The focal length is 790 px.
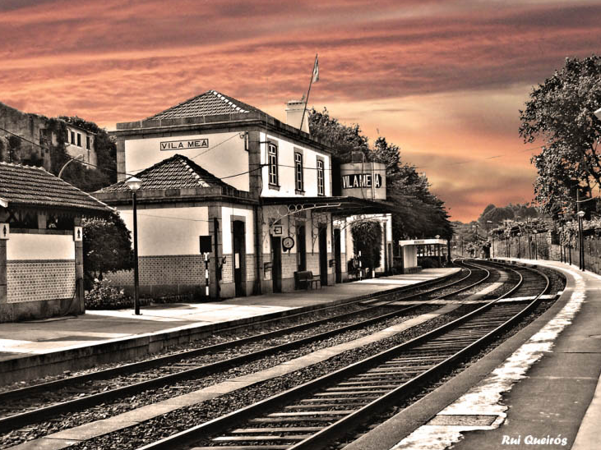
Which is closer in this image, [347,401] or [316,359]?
[347,401]

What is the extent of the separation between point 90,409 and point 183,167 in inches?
841

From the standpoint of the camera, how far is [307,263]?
36.3 m

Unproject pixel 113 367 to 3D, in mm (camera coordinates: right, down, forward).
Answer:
(-3308, 2517, 13912)

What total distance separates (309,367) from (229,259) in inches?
614

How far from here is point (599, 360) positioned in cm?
1234

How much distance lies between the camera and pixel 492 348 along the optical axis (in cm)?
1557

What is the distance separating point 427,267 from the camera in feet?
249

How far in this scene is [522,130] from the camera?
185ft

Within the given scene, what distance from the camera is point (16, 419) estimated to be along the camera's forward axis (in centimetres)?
915

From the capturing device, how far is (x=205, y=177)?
99.8 ft

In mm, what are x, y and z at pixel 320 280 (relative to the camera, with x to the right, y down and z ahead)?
(946, 2661, 37790)

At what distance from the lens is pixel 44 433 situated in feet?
28.9

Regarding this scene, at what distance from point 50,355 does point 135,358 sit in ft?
7.67

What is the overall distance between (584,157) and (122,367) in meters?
46.1

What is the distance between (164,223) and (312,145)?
1164 centimetres

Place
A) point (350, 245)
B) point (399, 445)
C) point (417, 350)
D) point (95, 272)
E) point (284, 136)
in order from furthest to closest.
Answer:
1. point (350, 245)
2. point (284, 136)
3. point (95, 272)
4. point (417, 350)
5. point (399, 445)

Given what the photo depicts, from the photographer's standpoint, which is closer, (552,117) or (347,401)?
(347,401)

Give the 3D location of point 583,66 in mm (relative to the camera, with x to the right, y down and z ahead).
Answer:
(19684, -11015, 54820)

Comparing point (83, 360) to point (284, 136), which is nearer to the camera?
point (83, 360)

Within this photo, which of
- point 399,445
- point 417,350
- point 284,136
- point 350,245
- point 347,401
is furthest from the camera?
point 350,245

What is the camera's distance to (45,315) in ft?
66.9

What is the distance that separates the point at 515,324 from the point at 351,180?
23839 mm
